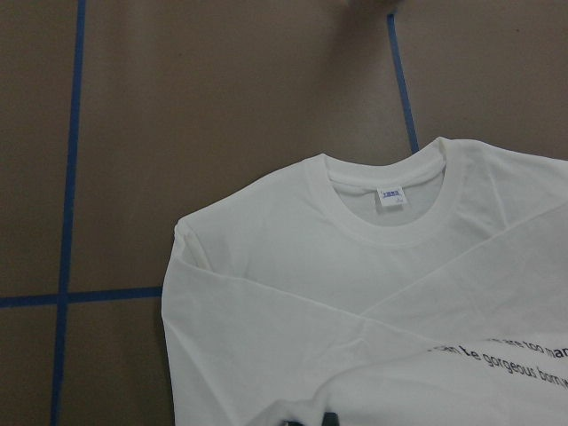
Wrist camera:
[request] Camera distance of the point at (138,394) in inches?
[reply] approximately 15.5 inches
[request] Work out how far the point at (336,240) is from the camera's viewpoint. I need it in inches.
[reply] approximately 18.0 inches
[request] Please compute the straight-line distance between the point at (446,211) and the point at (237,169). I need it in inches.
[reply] approximately 9.7 inches
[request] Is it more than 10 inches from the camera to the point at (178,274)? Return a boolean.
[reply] true
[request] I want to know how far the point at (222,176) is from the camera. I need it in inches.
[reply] approximately 18.4 inches
